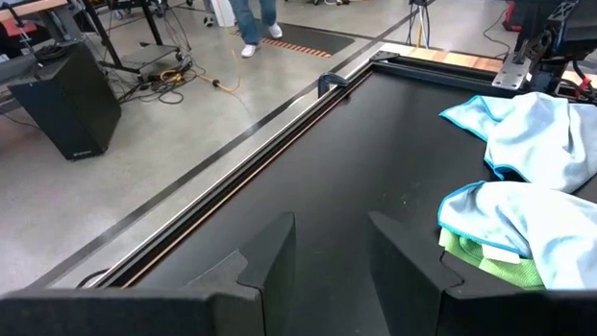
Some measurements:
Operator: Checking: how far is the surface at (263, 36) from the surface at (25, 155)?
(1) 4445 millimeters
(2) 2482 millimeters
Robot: (2) 2482 millimeters
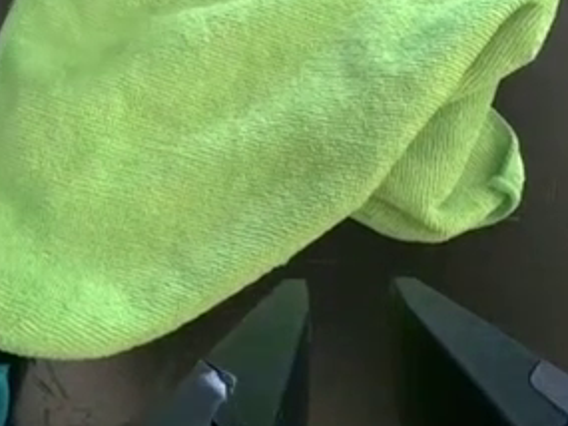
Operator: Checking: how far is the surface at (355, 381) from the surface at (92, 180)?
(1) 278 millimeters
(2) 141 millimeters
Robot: (2) 141 millimeters
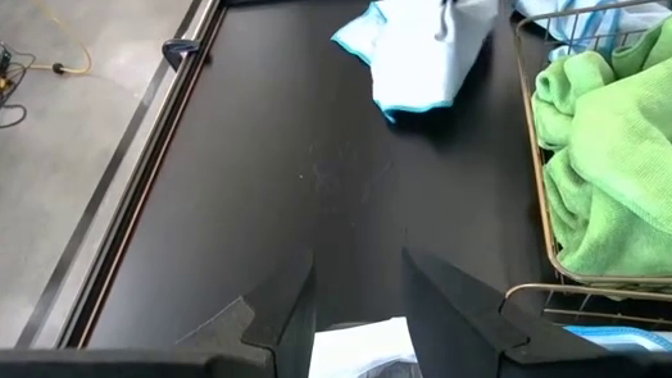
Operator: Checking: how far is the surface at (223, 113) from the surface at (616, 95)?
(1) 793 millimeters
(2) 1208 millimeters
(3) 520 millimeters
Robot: (3) 520 millimeters
